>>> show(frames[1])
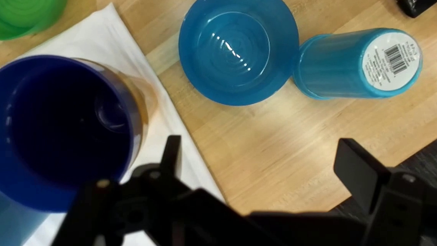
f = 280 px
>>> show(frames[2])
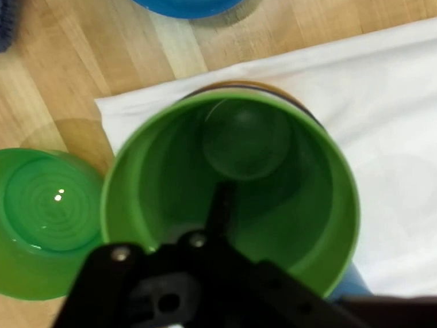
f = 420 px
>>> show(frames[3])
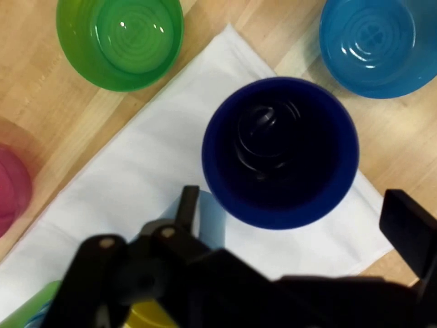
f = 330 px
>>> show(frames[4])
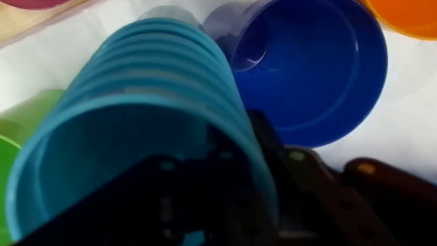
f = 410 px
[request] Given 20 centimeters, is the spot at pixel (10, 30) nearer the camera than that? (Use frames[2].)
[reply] nope
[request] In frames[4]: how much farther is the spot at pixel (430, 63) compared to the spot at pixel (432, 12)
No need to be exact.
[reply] 12 centimeters
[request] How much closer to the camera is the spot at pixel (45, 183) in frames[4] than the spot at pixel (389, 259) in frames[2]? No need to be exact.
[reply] 21 centimeters
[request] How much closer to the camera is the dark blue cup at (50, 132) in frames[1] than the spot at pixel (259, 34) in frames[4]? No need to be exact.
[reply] 12 centimeters
